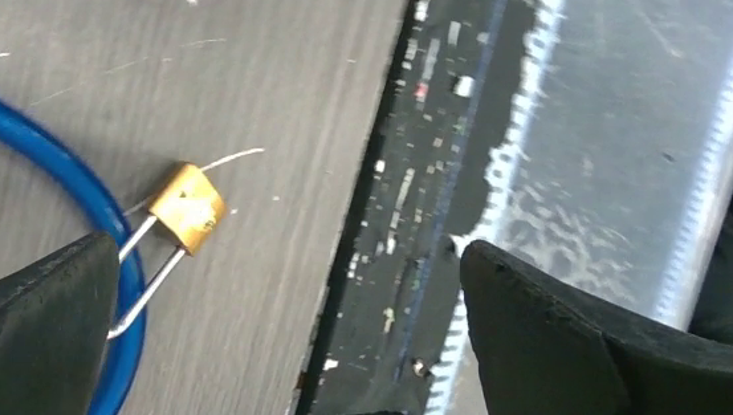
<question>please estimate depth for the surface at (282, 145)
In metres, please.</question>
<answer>It's roughly 0.263 m from the lens.</answer>
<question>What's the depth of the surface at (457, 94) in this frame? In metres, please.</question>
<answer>0.340 m.</answer>
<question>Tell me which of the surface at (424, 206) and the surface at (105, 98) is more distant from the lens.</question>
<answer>That's the surface at (424, 206).</answer>
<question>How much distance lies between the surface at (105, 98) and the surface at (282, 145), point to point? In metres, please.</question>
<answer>Close to 0.086 m.</answer>
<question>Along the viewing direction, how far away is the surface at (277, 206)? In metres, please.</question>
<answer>0.270 m or so.</answer>
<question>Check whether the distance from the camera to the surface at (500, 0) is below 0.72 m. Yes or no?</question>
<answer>Yes.</answer>
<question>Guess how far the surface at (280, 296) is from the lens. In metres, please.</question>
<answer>I'd estimate 0.286 m.</answer>
